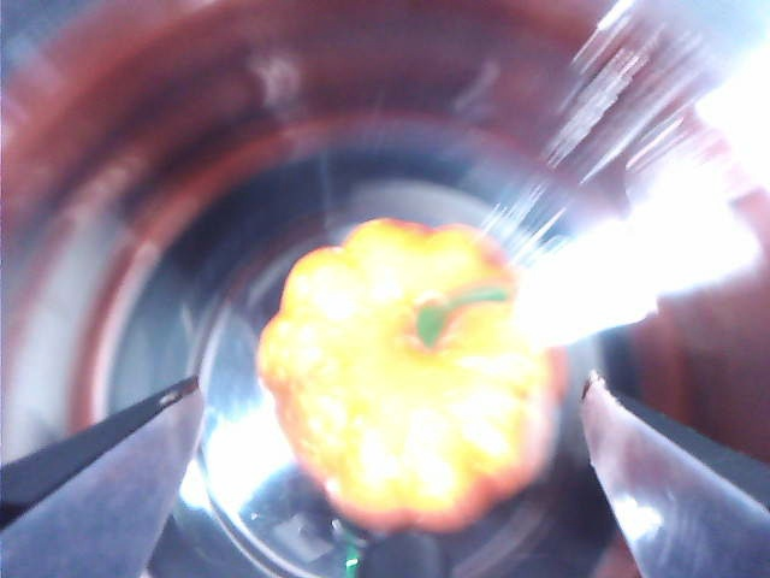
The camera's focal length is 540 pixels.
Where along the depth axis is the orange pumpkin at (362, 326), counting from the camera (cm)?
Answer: Close to 13.2 centimetres.
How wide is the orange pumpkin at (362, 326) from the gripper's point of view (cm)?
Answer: I'd put it at 6.6 centimetres.
